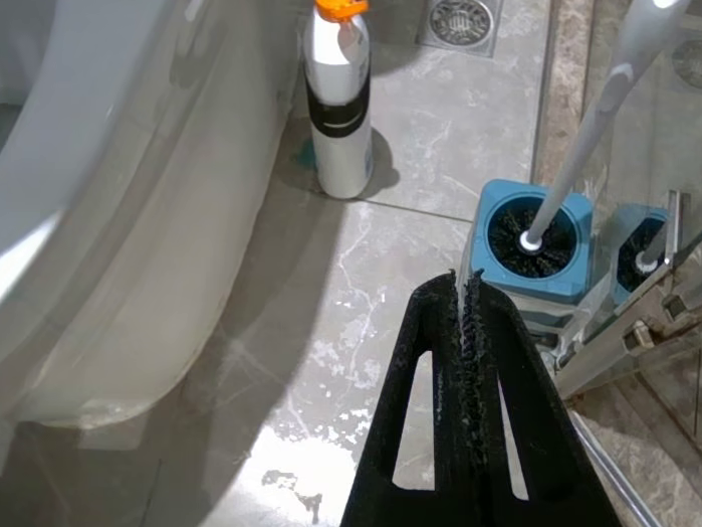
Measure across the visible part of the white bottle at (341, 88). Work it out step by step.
Physical span ≈ 5.7 cm
Edge pixels: (306, 89), (369, 88)
Span in pixels = √((369 − 306)² + (89 − 88)²) = 63 px
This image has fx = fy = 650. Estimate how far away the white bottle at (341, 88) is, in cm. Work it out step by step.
Distance from the camera = focal length × physical span / span in pixels = 650 × 5.7 / 63 = 58.8 cm
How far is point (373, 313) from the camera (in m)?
0.72
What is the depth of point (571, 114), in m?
0.75
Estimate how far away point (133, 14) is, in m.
0.34
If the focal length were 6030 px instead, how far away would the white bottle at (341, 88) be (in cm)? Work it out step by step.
Distance from the camera = focal length × physical span / span in pixels = 6030 × 5.7 / 63 = 545.6 cm
